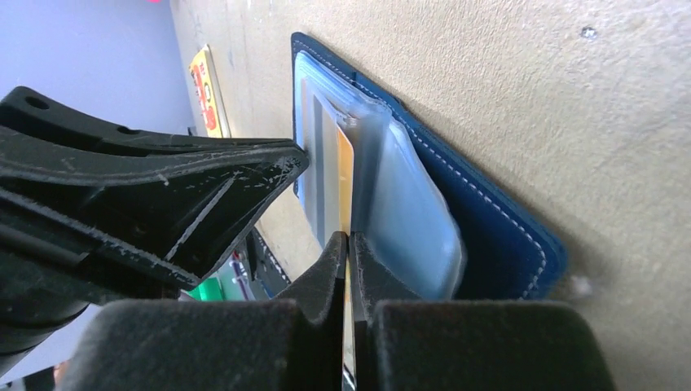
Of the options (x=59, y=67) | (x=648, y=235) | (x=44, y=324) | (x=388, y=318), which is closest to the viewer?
(x=388, y=318)

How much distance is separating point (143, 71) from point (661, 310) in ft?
2.331

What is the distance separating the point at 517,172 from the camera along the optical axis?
0.092 meters

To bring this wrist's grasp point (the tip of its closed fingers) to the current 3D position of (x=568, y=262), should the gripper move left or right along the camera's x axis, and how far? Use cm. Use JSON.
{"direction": "right", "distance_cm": 5.5}

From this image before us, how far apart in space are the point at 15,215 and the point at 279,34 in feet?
0.494

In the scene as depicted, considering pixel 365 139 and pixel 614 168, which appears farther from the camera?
pixel 365 139

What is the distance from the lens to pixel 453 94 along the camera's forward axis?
10.5 cm

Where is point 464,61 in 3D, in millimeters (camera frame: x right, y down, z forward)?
(31, -39, 98)

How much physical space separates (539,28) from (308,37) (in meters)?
0.115

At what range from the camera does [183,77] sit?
629 mm

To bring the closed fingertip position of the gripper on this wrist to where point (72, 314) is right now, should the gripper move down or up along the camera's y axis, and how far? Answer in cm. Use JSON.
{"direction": "down", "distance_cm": 3.8}

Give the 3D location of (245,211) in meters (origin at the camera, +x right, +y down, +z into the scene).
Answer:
(-0.052, 0.005, 0.172)

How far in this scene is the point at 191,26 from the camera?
1.403 ft

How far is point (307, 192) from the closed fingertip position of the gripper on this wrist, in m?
0.054

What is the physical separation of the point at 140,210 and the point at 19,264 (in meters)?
0.042

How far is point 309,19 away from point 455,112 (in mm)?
102

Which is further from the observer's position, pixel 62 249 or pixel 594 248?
pixel 62 249

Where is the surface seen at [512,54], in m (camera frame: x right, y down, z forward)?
(0.039, -0.036, 0.085)

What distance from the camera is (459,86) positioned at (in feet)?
0.333

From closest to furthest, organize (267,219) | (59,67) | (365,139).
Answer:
(365,139)
(267,219)
(59,67)

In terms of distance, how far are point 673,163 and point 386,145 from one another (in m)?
0.079

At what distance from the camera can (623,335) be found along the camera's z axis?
0.259 ft

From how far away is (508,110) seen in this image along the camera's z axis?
0.296 feet

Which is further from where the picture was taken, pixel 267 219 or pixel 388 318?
pixel 267 219

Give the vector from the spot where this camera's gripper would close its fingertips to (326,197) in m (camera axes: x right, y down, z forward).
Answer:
(-0.011, -0.017, 0.018)

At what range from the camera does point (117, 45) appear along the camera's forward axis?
0.560 metres

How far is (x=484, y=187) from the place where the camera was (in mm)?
97
